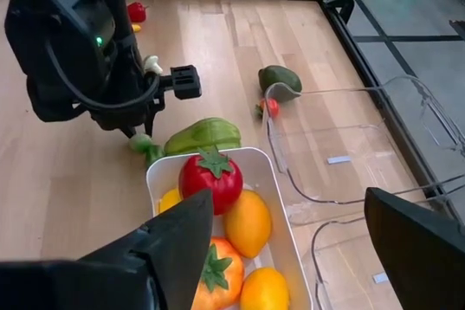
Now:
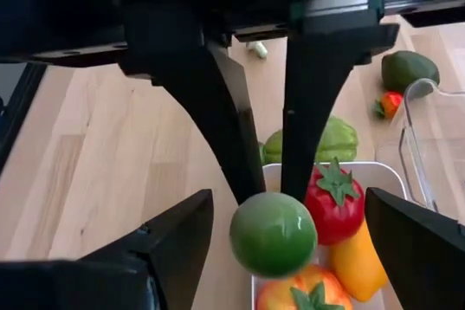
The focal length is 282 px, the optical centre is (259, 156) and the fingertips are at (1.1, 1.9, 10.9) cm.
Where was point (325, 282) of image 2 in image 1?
[216, 244]
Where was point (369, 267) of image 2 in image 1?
[252, 227]
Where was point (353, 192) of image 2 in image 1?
[229, 168]
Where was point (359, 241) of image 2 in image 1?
[241, 206]
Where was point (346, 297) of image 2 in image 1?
[237, 255]
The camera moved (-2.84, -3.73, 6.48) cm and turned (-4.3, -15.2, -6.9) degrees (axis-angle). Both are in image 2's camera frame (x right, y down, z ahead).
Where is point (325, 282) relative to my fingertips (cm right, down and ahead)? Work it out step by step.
Match in image 1: (216, 244)
Lens distortion: small
Without the rotation = (216, 244) rotated by (4.3, 15.2, 6.9) degrees = (283, 219)
Disparity in y = 219 - 282 = -63 px
Pixels from centre = 219 - 156 = 63 px
Depth = (focal length · move down - pixels from centre · move ahead) / disparity = (282 · (-3.73) - 63 · 6.48) / (-63) = (-1051.86 - 408.24) / (-63) = -1460.1 / (-63) = 23.2 cm
Right of the camera = (x - centre x) · depth / focal length = (325 - 259) · 23.2 / 282 = 5.4 cm
Down from the camera = (y - centre y) · depth / focal length = (282 - 156) · 23.2 / 282 = 10.4 cm
From the fingertips = (right, down, depth) - fingertips = (5.4, 10.4, 23.2) - (1.1, 1.9, 10.9) = (4.3, 8.5, 12.3) cm
Would closing now pinch that exact spot? no
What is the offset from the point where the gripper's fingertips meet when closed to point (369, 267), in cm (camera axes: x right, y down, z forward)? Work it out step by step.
Match in image 1: (252, 227)
Lens distortion: small
Without the rotation = (252, 227) rotated by (4.3, 15.2, 6.9) degrees = (320, 209)
Disparity in y = 209 - 267 = -58 px
Pixels from centre = 209 - 156 = 53 px
Depth = (focal length · move down - pixels from centre · move ahead) / disparity = (282 · (-3.73) - 53 · 6.48) / (-58) = (-1051.86 - 343.44) / (-58) = -1395.3 / (-58) = 24.1 cm
Right of the camera = (x - centre x) · depth / focal length = (369 - 259) · 24.1 / 282 = 9.4 cm
Down from the camera = (y - centre y) · depth / focal length = (267 - 156) · 24.1 / 282 = 9.5 cm
From the fingertips = (right, down, depth) - fingertips = (9.4, 9.5, 24.1) - (1.1, 1.9, 10.9) = (8.3, 7.6, 13.2) cm
Would closing now pinch that exact spot? no
